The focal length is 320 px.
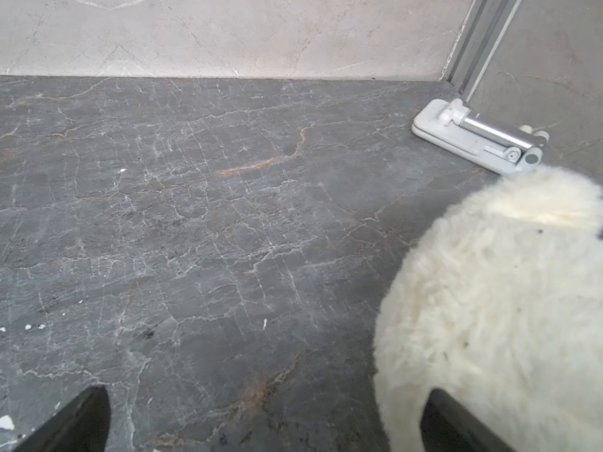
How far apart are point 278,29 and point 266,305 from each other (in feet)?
1.072

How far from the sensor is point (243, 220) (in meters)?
0.241

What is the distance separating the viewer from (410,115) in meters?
0.364

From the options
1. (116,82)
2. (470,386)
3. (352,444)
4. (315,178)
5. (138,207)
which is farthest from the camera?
(116,82)

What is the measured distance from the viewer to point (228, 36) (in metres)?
0.381

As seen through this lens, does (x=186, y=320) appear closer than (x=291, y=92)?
Yes

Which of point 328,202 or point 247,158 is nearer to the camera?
point 328,202

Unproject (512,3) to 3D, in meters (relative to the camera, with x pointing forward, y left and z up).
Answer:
(0.387, -0.242, 0.241)

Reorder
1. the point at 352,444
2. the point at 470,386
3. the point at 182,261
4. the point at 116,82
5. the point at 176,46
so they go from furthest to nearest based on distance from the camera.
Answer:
the point at 176,46, the point at 116,82, the point at 182,261, the point at 352,444, the point at 470,386

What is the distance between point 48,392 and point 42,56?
37.9 cm

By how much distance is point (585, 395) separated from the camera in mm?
95

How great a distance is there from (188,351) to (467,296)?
142 mm

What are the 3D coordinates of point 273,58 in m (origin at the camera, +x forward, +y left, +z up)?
(0.408, 0.037, 0.201)

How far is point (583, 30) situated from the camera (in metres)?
0.326

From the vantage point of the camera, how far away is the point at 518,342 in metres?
0.102

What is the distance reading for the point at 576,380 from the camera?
97 millimetres

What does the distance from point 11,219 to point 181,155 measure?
13.1 centimetres

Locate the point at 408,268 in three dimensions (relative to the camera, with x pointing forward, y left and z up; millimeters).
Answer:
(134, -42, -16)

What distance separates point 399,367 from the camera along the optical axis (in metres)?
0.118

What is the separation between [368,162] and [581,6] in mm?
250

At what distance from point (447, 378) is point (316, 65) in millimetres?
401

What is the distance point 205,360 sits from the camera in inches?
6.91

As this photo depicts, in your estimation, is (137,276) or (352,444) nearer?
(352,444)
